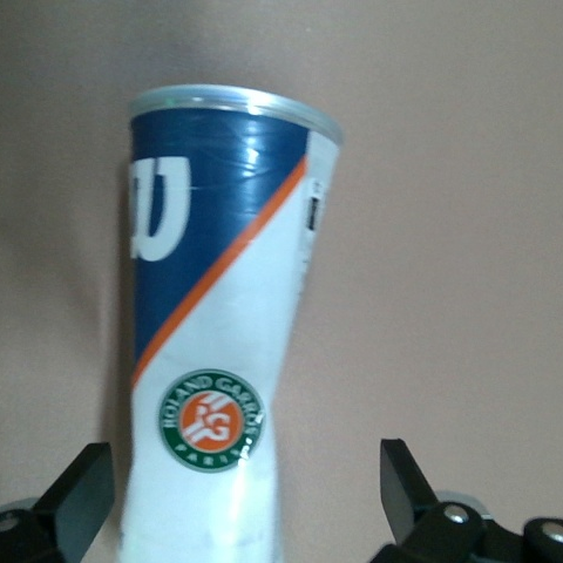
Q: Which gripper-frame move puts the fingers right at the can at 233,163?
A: 0.2 cm to the left, then 9.8 cm up, then 1.9 cm back
